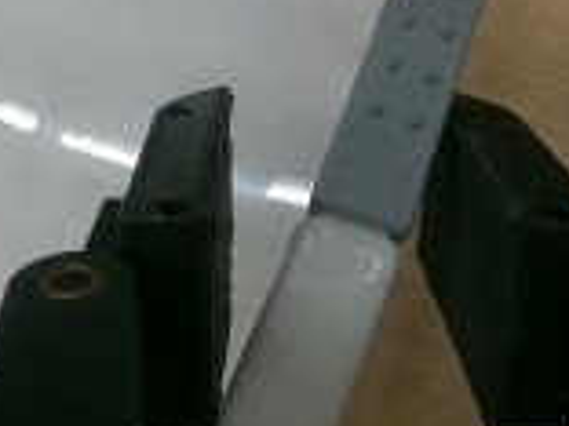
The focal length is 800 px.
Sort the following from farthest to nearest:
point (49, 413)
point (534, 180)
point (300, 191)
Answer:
1. point (300, 191)
2. point (534, 180)
3. point (49, 413)

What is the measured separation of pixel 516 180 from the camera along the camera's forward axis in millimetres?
78

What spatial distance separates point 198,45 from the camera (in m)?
0.186

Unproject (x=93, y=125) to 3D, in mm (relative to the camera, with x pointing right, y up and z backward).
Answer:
(-45, 20, -182)

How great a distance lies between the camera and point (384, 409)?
157 millimetres

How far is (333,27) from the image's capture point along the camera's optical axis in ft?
0.607

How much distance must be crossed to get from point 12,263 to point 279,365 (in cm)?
11.9

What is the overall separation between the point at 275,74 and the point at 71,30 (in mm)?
53

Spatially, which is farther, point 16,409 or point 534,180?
point 534,180

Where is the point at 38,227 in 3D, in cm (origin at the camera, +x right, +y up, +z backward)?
(-5.5, -0.3, -17.5)

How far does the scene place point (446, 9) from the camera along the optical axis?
3.07 inches

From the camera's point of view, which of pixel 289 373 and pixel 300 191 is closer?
pixel 289 373

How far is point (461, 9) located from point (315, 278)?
0.031 meters

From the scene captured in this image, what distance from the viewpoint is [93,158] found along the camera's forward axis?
0.179 m

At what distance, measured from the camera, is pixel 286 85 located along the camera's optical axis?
0.594 feet

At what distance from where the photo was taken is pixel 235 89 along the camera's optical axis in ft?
0.597

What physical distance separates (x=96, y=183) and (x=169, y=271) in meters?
0.108

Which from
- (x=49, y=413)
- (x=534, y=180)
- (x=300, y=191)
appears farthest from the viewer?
(x=300, y=191)

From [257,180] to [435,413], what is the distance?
2.34 inches

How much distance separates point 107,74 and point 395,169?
12.8cm

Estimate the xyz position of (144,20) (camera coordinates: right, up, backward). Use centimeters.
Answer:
(-3.5, 4.8, -19.0)

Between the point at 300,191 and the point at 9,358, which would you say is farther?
the point at 300,191

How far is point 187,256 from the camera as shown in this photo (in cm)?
7.4
